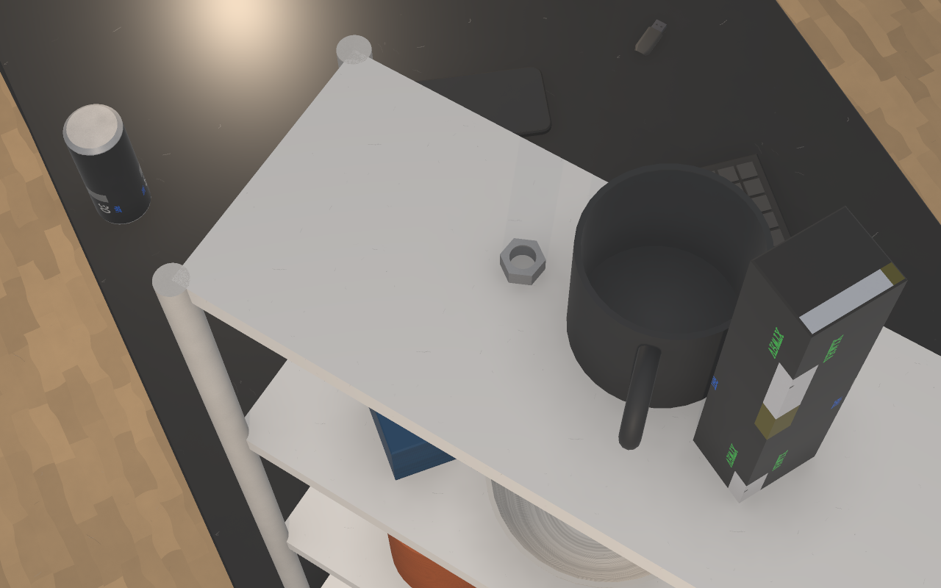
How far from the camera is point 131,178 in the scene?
1427 mm

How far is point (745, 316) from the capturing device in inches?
22.98

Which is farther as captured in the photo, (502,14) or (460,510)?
(502,14)

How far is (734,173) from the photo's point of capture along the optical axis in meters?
1.480

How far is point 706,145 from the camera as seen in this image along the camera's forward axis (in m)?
1.514

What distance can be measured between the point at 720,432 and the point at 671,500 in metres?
0.046

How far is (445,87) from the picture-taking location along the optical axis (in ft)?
5.045

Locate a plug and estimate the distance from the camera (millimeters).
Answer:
(650, 38), 1562 millimeters

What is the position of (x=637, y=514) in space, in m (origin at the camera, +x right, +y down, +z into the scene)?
(0.075, 0.099, 0.699)

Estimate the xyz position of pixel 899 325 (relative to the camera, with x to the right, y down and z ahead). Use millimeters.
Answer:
(392, 29, 1426)

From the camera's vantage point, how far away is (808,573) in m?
0.686

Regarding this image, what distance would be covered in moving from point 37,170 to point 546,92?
1.001 metres

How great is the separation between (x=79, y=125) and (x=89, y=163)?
0.113 feet

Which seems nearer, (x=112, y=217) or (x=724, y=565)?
(x=724, y=565)

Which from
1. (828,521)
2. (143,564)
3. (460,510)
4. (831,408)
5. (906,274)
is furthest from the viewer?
(143,564)

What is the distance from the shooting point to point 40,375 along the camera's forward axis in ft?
6.935

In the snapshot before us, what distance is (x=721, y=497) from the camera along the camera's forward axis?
2.303 feet

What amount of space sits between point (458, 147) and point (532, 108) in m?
0.751

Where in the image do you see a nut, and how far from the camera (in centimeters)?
(518, 250), 75.3 centimeters
